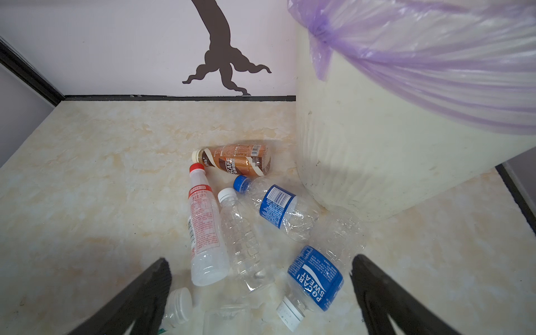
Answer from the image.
In the photo, does the red label at [201, 187] need to be moved right or left to come in line with the stationary gripper?
=> right
is the brown bottle at [244, 159] on the right or left of the robot hand in this shot?
=> left
